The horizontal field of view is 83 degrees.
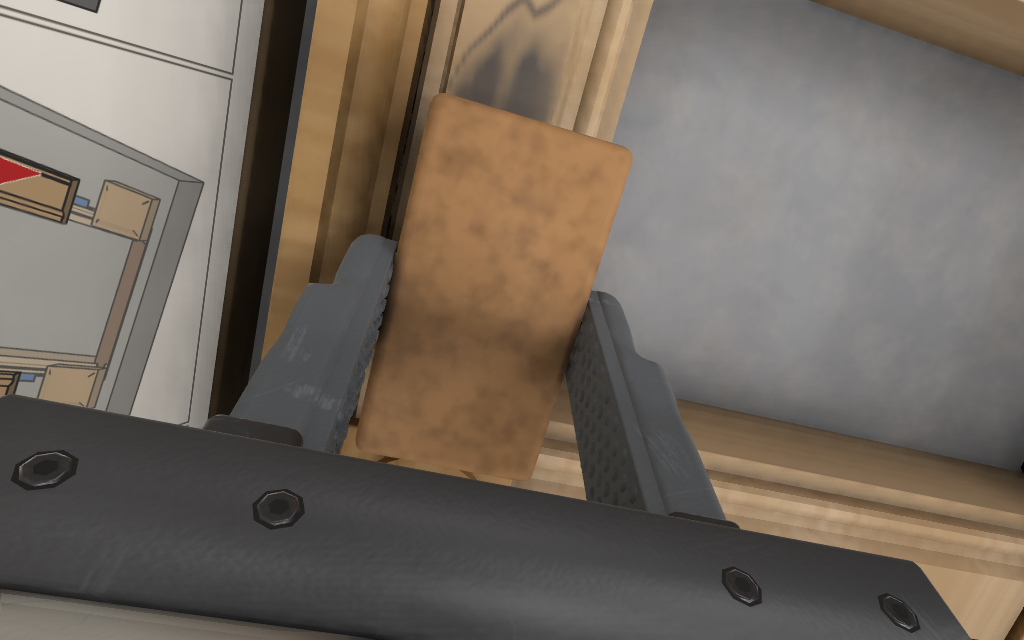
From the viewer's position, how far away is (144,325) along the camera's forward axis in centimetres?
15.0

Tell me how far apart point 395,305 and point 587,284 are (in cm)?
4.6

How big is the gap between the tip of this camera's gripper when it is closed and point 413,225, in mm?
30

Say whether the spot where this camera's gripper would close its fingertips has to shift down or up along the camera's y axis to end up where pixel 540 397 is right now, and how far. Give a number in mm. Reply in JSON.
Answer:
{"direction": "down", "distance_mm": 26}

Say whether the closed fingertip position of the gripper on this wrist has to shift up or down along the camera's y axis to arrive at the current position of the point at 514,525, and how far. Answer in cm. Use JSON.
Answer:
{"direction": "down", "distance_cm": 2.8}

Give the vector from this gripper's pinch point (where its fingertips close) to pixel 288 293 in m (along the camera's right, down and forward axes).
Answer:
(-0.054, -0.001, 0.006)

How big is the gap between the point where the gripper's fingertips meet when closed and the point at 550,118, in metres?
0.060

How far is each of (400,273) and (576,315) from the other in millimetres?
44

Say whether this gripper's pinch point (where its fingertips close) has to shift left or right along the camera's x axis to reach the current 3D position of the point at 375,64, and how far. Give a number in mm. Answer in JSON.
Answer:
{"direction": "left", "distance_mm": 28}

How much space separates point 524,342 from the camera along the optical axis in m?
0.142

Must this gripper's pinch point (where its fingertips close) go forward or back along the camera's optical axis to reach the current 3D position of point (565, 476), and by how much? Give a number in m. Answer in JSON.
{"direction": "forward", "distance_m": 0.062}

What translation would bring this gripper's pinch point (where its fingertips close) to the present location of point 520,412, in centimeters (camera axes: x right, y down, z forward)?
(1.0, 3.0, -0.5)

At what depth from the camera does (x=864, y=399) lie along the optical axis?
294 millimetres

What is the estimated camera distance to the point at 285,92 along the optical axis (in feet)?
0.599

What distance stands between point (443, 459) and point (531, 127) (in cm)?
8.5

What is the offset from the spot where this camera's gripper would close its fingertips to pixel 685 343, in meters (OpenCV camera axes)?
(0.090, 0.017, 0.123)

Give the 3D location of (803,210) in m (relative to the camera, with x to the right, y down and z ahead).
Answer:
(0.132, -0.050, 0.262)

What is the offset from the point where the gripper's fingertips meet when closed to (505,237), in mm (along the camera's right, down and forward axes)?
(6, -13, -18)

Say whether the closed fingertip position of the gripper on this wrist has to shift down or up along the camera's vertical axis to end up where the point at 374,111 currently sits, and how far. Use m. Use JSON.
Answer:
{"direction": "up", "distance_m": 0.049}

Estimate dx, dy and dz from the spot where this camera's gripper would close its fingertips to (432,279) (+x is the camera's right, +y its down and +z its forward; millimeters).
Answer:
(-11, -3, -17)
